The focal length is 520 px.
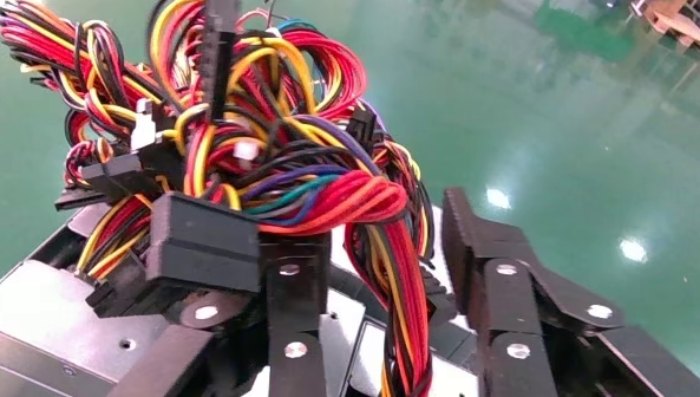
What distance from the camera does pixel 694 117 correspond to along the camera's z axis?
3.443 meters

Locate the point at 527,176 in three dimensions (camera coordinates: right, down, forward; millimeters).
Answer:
(806, -100, 2333)

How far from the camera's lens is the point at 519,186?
7.415ft

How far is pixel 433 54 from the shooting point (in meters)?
2.869

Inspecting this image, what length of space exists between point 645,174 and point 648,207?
0.965 ft

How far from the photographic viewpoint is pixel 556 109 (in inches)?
113.23

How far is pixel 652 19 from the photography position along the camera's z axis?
4794 millimetres

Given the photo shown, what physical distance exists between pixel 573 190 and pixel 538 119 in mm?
526

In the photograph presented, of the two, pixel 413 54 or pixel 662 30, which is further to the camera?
pixel 662 30

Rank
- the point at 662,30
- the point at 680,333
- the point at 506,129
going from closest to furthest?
the point at 680,333, the point at 506,129, the point at 662,30

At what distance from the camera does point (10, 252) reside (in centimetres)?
114.9

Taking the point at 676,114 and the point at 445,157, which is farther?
the point at 676,114

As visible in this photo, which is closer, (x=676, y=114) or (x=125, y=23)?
(x=125, y=23)

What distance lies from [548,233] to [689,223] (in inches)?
37.02

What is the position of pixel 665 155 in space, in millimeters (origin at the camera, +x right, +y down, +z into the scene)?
(1807, -248, 2914)

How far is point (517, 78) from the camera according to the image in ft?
9.786

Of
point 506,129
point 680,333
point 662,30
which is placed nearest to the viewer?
point 680,333

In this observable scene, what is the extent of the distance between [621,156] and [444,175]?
48.58 inches

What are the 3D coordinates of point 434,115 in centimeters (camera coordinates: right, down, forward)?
(40.4, -39.6, 244.4)

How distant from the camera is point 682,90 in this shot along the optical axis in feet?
12.342

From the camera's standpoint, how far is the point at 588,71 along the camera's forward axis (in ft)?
11.124

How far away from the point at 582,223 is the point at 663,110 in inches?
67.90

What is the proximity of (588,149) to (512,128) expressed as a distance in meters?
0.455
